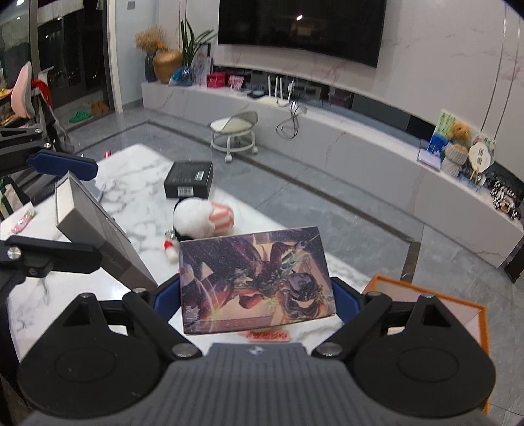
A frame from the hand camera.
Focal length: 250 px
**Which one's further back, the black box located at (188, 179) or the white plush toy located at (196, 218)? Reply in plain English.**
Comparing the black box located at (188, 179) with the white plush toy located at (196, 218), the object at greater depth is the black box.

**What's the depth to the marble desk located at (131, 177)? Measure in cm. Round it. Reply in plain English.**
From where the picture was taken, the marble desk located at (131, 177) is about 62 cm away.

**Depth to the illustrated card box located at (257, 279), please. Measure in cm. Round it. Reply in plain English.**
Relative to the camera, the illustrated card box located at (257, 279) sits at a depth of 12 cm.

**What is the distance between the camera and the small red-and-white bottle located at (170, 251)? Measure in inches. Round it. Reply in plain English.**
The range from the camera to the small red-and-white bottle located at (170, 251) is 17 in.

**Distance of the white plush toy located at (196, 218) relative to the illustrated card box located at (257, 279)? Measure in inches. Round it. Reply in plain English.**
The illustrated card box located at (257, 279) and the white plush toy located at (196, 218) are 13 in apart.

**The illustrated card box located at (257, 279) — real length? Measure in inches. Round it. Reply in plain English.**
Based on the photo, the length of the illustrated card box located at (257, 279) is estimated at 3 in.

